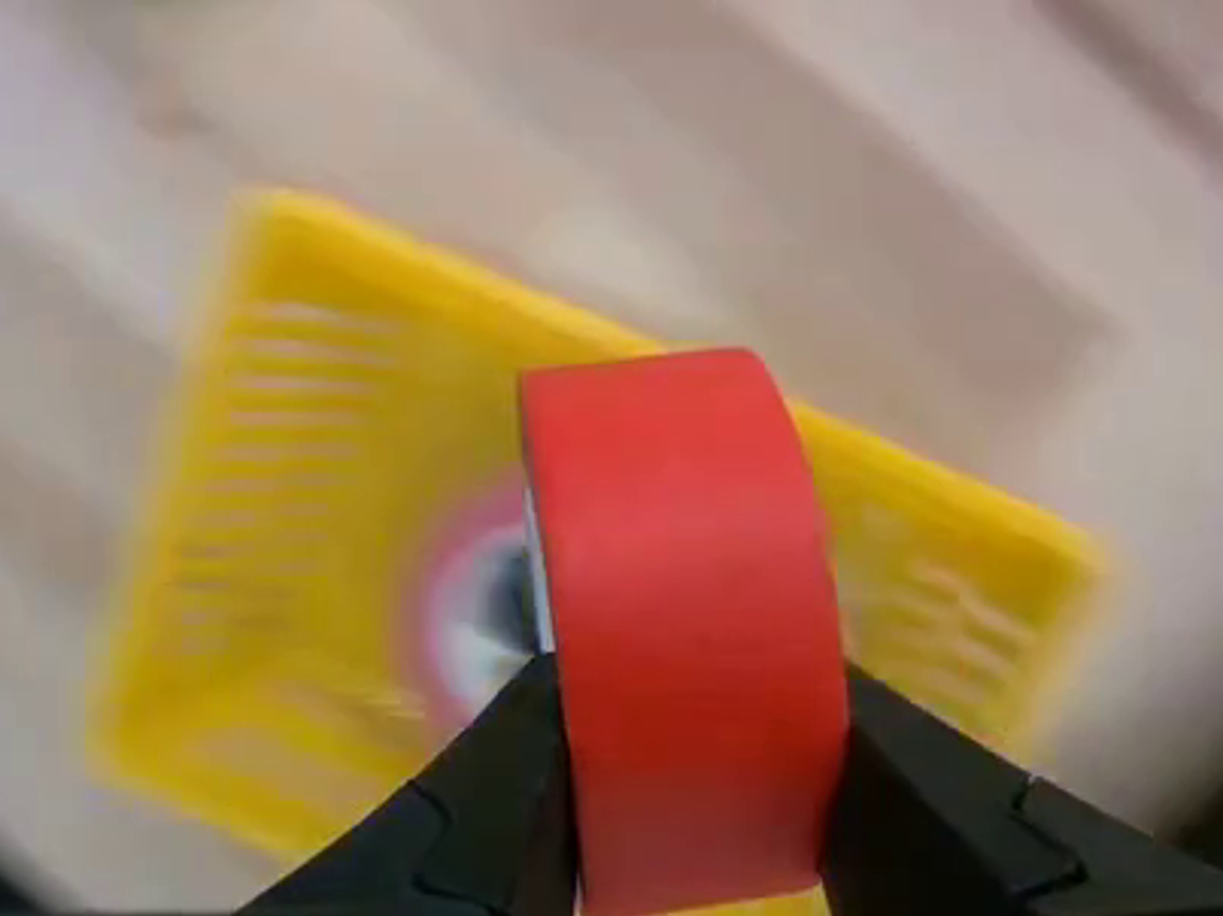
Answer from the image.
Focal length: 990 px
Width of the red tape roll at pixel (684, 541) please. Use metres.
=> 0.024
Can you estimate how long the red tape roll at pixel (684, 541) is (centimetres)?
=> 5.3
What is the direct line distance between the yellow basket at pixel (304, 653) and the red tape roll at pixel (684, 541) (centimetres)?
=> 17.1
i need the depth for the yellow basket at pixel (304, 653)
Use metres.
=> 0.233
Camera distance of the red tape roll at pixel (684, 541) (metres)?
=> 0.084
